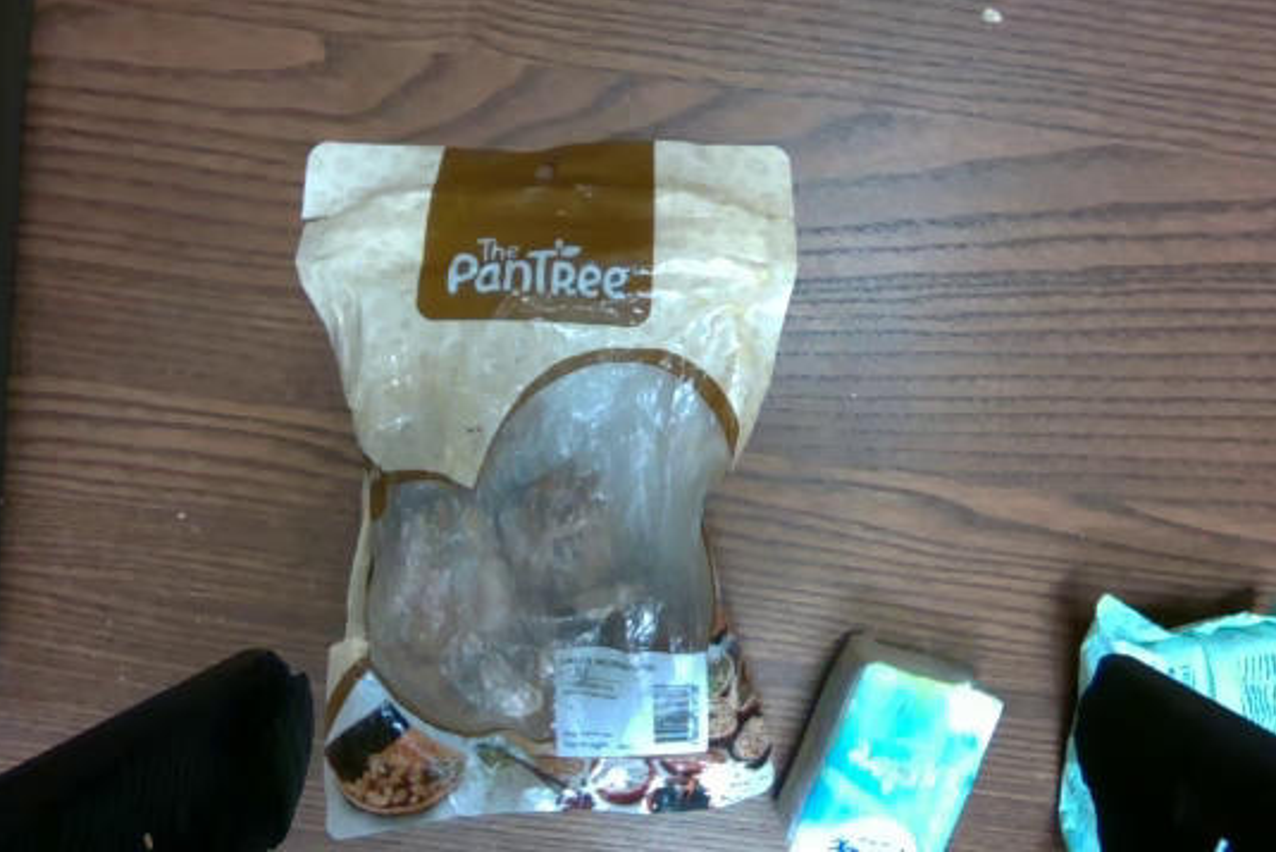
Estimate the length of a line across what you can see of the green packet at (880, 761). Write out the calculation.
True span ≈ 5.6 cm
Edges: (806, 731), (965, 796)
Apparent span = √((965 - 806)² + (796 - 731)²) = 172 px
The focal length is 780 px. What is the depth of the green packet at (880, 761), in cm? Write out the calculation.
Depth = focal length · true span / apparent span = 780 · 5.6 / 172 = 25.4 cm
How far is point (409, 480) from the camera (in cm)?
23.1
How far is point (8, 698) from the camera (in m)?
0.274
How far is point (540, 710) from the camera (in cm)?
24.7
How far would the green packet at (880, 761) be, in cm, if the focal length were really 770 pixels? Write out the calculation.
Depth = focal length · true span / apparent span = 770 · 5.6 / 172 = 25.1 cm
